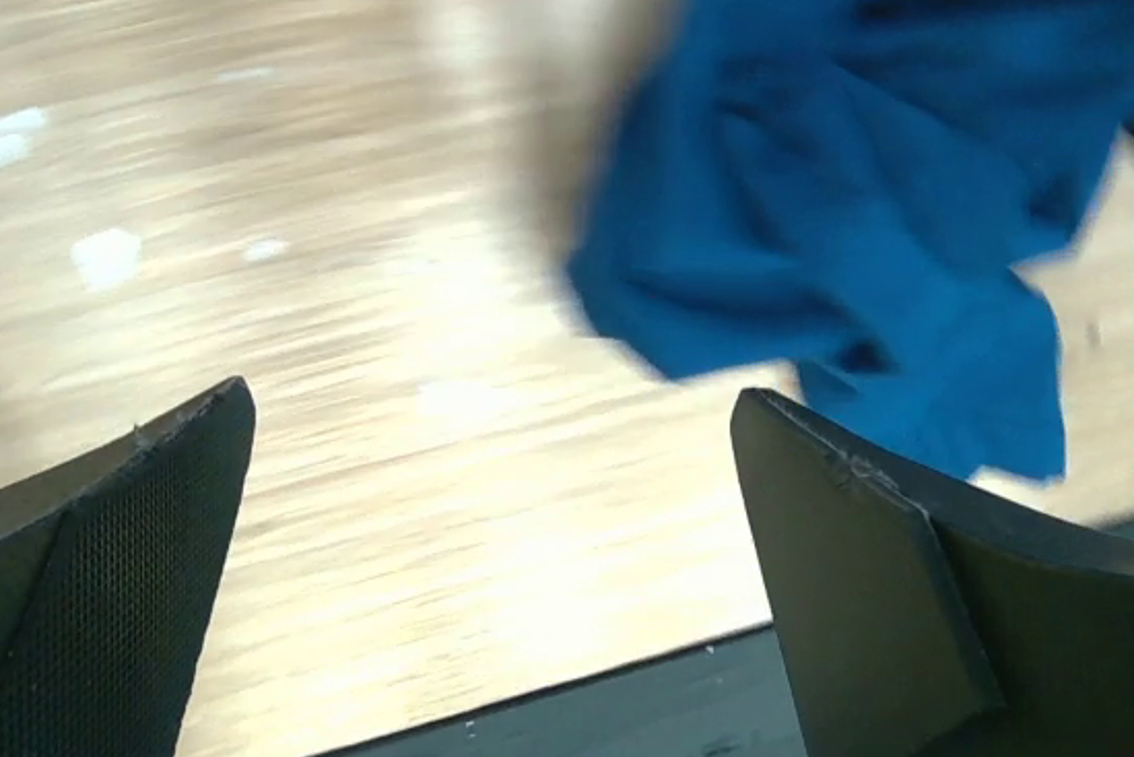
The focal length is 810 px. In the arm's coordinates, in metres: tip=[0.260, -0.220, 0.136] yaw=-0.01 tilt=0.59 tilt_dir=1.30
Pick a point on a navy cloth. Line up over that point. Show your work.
Navy cloth: at (924, 29)
Going straight down, the gripper lands at: (436, 244)
Error right in the picture ≈ 0.153 m
Error up in the picture ≈ 0.069 m
Picture right, in the arm's axes = (cos(yaw), sin(yaw)) = (cos(-0.01), sin(-0.01)) = (1.000, -0.010)
Picture up, in the arm's axes = (-sin(yaw), cos(yaw)) = (0.010, 1.000)
Move = error right * picture right + error up * picture up = 0.153 * (1.000, -0.010) + 0.069 * (0.010, 1.000) = (0.154, 0.067) m
New position = tip + move = (0.260, -0.220) + (0.154, 0.067) = (0.414, -0.153) m
Length of the move = sqrt(0.154^2 + 0.067^2) = 0.168 m
Lined up before the move (within 0.02 m)? 0.168 >= 0.02, so no
